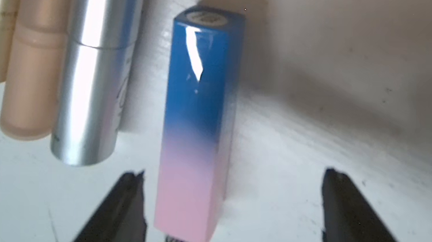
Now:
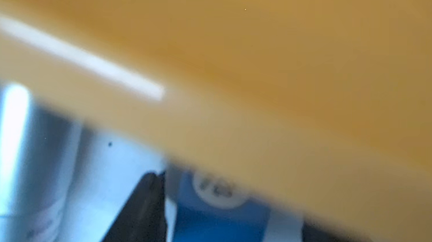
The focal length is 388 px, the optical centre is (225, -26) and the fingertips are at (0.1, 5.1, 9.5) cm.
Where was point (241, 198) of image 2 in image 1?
[223, 21]
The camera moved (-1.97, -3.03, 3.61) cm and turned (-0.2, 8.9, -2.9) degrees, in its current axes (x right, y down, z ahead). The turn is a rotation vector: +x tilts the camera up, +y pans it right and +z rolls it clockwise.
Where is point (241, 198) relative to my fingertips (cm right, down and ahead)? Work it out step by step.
Same point in image 1: (223, 21)
Lens distortion: small
With the camera's turn undone = (223, 21) rotated by (0.2, -8.9, 2.9) degrees = (160, 19)
Parallax in y = 19 - 198 = -179 px
Pixels from centre = 19 - (-26) = 45 px
Depth = (focal length * move down - pixels from centre * move ahead) / parallax = (388 * (-3.03) - 45 * 3.61) / (-179) = (-1175.64 - 162.45) / (-179) = -1338.09 / (-179) = 7.5 cm
Right of the camera ~ 0.3 cm
Down from the camera ~ 4.1 cm
Offset = (right, down, depth) - fingertips = (0.3, 4.1, 7.5) - (0.1, 5.1, 9.5) = (0.2, -1.0, -2.0) cm
If I closed now, would that point be between the fingertips? no
